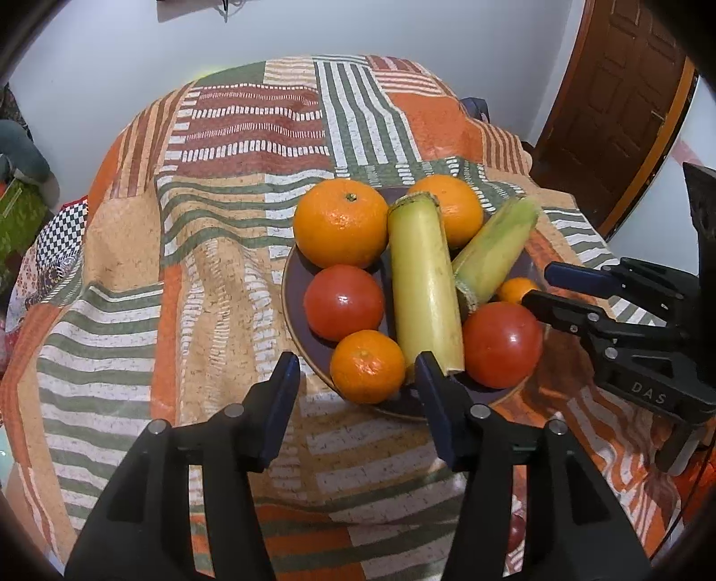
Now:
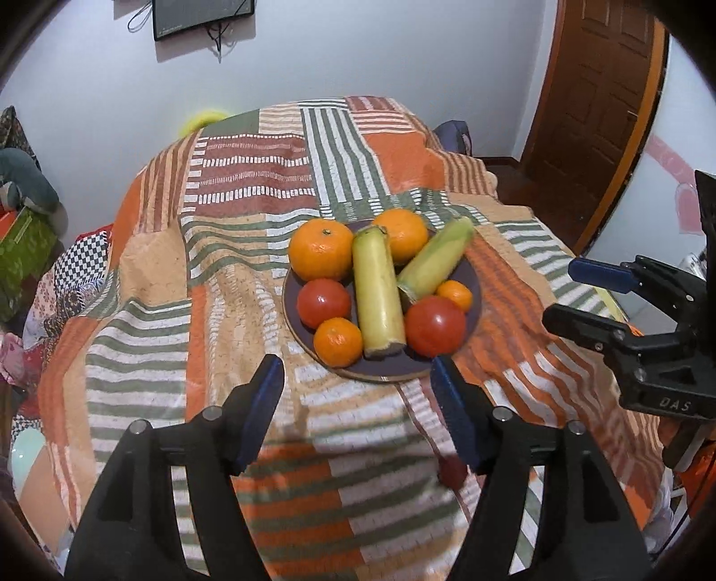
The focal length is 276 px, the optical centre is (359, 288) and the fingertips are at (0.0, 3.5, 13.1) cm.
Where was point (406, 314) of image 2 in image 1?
[465, 326]
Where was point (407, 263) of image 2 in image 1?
[459, 251]
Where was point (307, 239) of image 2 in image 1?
[322, 206]
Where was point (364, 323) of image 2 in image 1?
[407, 339]
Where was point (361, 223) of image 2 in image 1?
[392, 191]
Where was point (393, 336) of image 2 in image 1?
[451, 360]
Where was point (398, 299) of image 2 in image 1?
[456, 304]
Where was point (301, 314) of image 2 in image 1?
[310, 318]
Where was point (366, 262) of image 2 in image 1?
[411, 245]
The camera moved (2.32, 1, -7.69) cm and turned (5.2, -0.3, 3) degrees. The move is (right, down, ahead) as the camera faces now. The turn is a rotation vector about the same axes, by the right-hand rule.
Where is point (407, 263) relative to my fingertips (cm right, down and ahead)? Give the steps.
In image 1: (459, 251)
Lens distortion: small
With the camera's turn undone = (459, 251) rotated by (-5.2, 0.3, -3) degrees = (458, 271)
Disparity in x = 458 - 407 = 51 px
Pixels from centre = 458 - 359 = 99 px
Depth = (focal length * move right - pixels from centre * move ahead) / disparity = (276 * 2.32 - 99 * (-7.69)) / 51 = (640.32 - (-761.31)) / 51 = 1401.63 / 51 = 27.5 cm
Right of the camera = (x - centre x) * depth / focal length = (407 - 359) * 27.5 / 276 = 4.8 cm
Down from the camera = (y - centre y) * depth / focal length = (263 - 288) * 27.5 / 276 = -2.5 cm
Offset = (right, down, depth) - fingertips = (4.8, -2.5, 27.5) - (0.0, 3.5, 13.1) = (4.8, -6.0, 14.4) cm
Between the fingers? no
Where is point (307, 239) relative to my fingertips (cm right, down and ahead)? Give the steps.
In image 1: (322, 206)
Lens distortion: small
With the camera's turn undone = (322, 206) rotated by (-5.2, 0.3, -3) degrees = (321, 235)
Disparity in x = 321 - 307 = 14 px
Pixels from centre = 321 - 359 = -38 px
Depth = (focal length * move right - pixels from centre * move ahead) / disparity = (276 * 2.32 - (-38) * (-7.69)) / 14 = (640.32 - 292.22) / 14 = 348.1 / 14 = 24.9 cm
Right of the camera = (x - centre x) * depth / focal length = (307 - 359) * 24.9 / 276 = -4.7 cm
Down from the camera = (y - centre y) * depth / focal length = (239 - 288) * 24.9 / 276 = -4.4 cm
Offset = (right, down, depth) - fingertips = (-4.7, -4.4, 24.9) - (0.0, 3.5, 13.1) = (-4.7, -7.9, 11.8) cm
Between the fingers? no
